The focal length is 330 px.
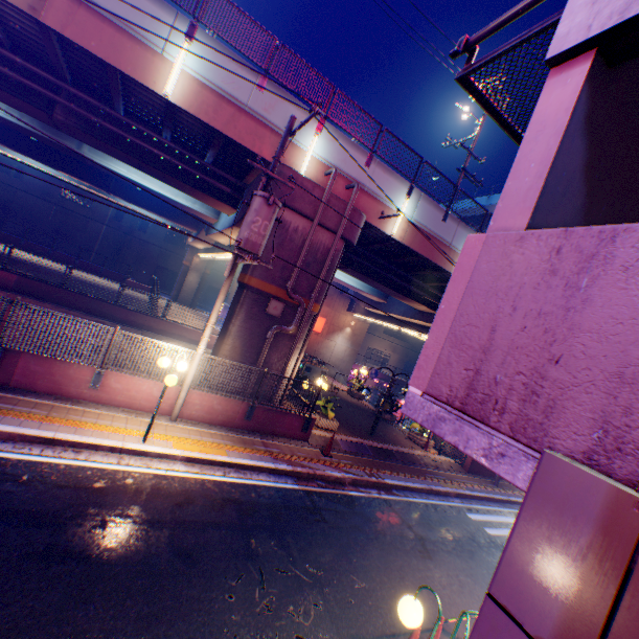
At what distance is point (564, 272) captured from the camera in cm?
158

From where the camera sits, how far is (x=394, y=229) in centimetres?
1538

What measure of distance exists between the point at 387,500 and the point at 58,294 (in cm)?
1849

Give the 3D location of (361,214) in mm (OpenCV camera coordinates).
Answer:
(1708, -4278, 13647)

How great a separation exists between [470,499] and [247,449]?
10.1m

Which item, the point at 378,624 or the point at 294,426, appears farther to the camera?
the point at 294,426

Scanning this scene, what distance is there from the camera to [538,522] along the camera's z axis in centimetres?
121

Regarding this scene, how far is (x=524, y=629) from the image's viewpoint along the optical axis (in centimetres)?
116

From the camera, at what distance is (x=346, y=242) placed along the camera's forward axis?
1372 centimetres

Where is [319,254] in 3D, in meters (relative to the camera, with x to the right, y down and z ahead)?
(0.00, -2.57, 13.22)

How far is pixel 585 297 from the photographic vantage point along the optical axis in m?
1.47

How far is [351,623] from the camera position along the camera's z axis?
5870mm

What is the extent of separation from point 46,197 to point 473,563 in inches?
2149

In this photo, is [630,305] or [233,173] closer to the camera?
[630,305]

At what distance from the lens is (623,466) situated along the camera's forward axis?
1.18m

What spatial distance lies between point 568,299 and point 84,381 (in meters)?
11.0

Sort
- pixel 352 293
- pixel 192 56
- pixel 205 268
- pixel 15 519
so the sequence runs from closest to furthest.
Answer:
pixel 15 519 < pixel 192 56 < pixel 352 293 < pixel 205 268

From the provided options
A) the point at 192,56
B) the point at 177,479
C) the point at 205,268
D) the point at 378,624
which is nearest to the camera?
the point at 378,624

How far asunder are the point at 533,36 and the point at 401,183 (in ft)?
43.4

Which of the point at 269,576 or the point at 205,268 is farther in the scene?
the point at 205,268

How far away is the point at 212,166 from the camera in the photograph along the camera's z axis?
47.7 ft

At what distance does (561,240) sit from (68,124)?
1668cm

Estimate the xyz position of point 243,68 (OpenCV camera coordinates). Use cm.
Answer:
(-263, -867, 1158)
